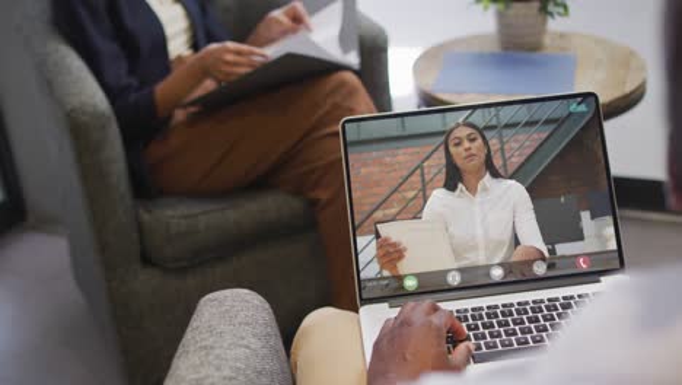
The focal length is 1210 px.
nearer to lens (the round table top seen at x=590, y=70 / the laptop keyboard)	The laptop keyboard
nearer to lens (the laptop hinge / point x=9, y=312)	The laptop hinge
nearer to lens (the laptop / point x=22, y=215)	The laptop
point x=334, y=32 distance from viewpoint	2.44 meters
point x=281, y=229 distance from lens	2.39 meters
